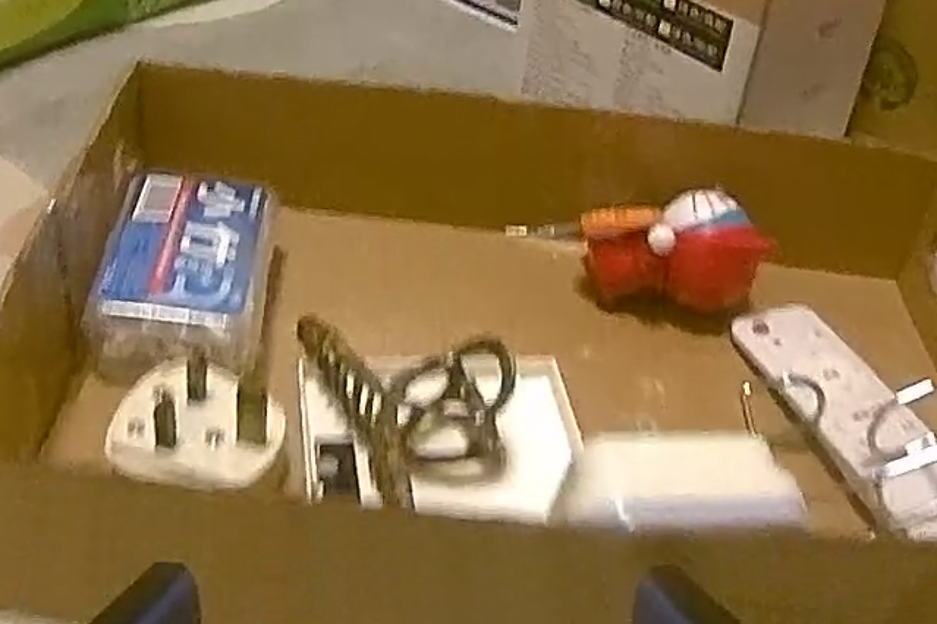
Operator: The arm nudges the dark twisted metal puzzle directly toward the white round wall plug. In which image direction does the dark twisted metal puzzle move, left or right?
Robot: Left.
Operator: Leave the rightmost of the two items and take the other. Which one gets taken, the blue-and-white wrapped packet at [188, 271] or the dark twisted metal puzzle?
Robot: The blue-and-white wrapped packet.
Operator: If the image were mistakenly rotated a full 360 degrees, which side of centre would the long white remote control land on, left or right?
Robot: Right.
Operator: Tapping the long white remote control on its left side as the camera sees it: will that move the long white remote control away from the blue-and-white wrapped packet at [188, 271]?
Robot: Yes.
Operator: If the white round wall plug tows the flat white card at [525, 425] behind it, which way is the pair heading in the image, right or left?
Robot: Left.
